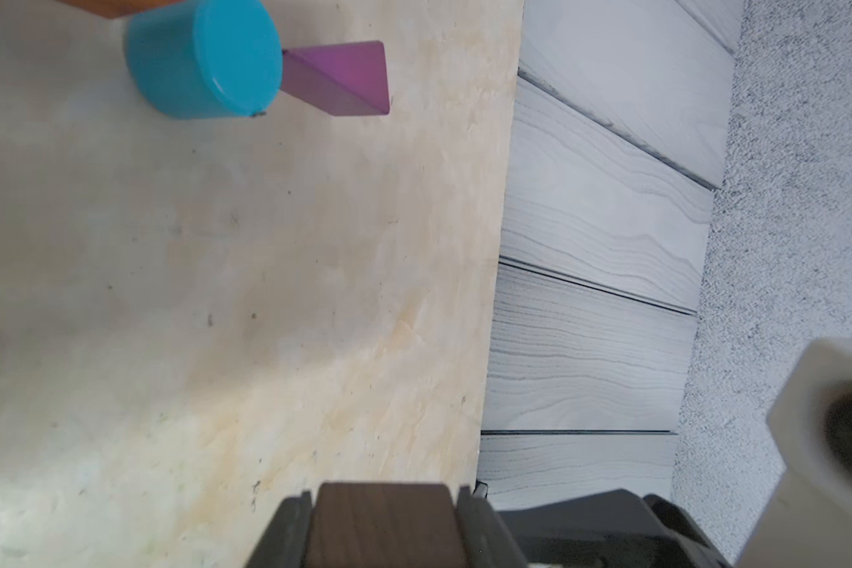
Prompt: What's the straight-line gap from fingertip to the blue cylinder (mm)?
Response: 100

